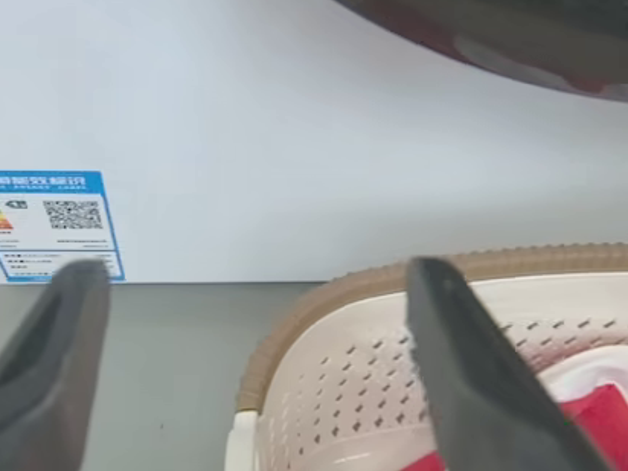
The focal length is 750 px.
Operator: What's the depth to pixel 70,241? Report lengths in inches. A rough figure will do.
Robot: 17
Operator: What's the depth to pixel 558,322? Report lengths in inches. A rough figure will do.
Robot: 15
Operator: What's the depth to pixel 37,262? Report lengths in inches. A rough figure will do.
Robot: 18
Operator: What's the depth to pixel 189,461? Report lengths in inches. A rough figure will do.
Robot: 17
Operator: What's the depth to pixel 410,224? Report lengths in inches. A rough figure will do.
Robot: 17
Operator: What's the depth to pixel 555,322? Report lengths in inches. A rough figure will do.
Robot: 14
